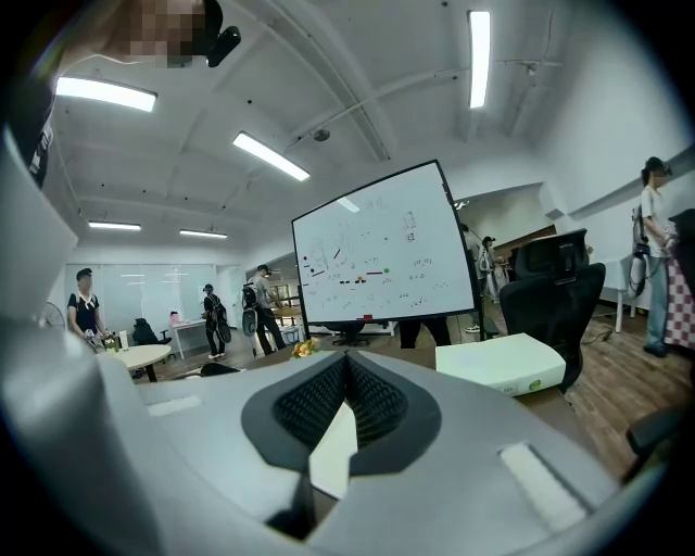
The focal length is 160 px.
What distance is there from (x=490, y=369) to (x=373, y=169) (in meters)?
3.53

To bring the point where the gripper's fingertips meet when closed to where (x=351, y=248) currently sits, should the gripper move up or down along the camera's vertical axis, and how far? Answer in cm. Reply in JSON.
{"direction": "up", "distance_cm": 22.5}

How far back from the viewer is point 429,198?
83.8 centimetres

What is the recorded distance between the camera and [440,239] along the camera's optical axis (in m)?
0.82

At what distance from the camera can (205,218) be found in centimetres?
363.8

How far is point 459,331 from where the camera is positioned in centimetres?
225.0

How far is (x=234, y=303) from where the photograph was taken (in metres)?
5.01

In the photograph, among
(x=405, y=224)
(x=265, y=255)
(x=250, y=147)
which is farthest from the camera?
(x=265, y=255)

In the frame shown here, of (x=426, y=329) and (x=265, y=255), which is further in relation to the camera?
(x=265, y=255)

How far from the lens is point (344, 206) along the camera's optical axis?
1103mm

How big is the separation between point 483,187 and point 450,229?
2400mm

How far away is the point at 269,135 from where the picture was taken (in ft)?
6.68

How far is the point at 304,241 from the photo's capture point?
1.29 metres

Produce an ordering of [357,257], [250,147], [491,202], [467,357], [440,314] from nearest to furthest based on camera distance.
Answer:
[467,357] → [440,314] → [357,257] → [250,147] → [491,202]

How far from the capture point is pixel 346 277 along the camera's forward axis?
1105 mm

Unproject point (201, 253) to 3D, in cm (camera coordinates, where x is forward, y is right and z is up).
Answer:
(385.4, -434.2, 59.4)

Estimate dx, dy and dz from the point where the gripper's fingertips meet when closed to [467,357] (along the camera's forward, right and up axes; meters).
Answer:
(0.265, 0.339, -0.183)

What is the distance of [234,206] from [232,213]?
240mm

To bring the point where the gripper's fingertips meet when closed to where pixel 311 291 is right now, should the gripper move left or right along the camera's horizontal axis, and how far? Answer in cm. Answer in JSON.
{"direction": "left", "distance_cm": 29.0}

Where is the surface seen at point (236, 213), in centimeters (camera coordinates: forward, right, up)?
(396.3, -319.4, 171.3)

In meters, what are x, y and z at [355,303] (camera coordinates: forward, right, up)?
(1.078, 0.045, -0.198)

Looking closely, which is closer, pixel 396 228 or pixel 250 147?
pixel 396 228

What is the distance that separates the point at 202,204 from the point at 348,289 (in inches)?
182.60

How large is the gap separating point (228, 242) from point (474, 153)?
262.96 inches

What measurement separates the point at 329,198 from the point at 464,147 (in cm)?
285.9

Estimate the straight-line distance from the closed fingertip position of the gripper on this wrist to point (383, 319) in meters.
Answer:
0.94

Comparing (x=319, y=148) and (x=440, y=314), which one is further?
(x=319, y=148)
